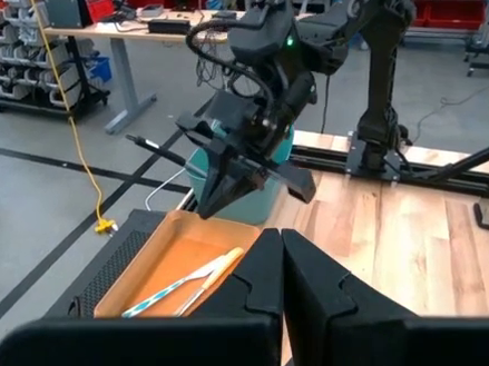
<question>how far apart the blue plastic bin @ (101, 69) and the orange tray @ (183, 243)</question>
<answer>I'd say 3288 mm.</answer>
